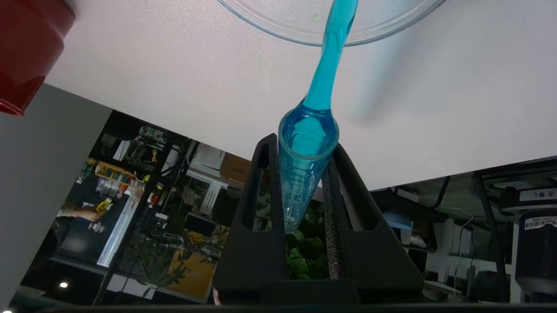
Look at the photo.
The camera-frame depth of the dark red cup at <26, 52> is 190 millimeters.
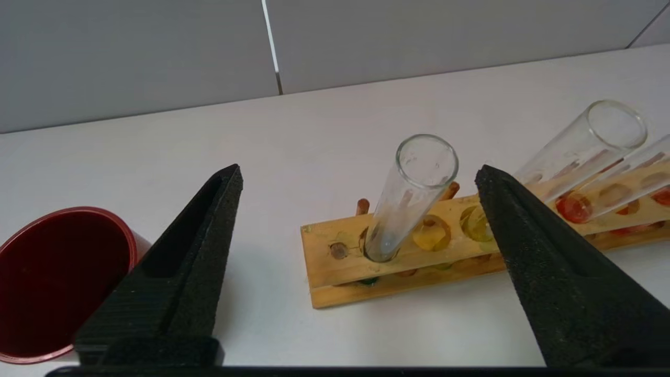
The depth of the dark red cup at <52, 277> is 208 millimeters.
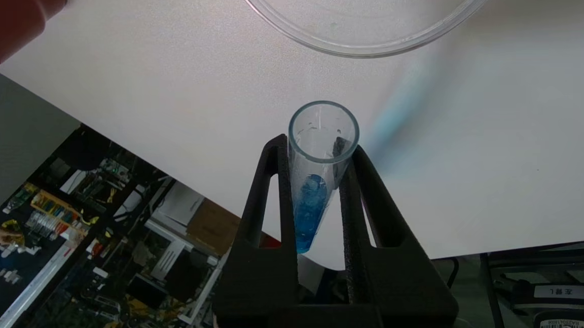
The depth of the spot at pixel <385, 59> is 159 millimeters.
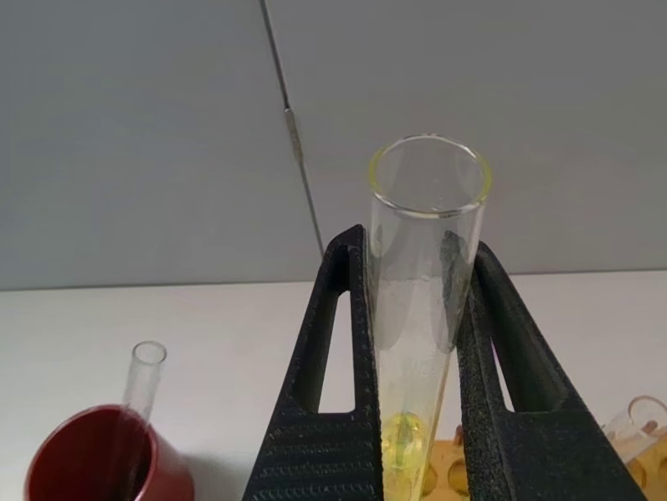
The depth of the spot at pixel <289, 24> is 314 millimeters.
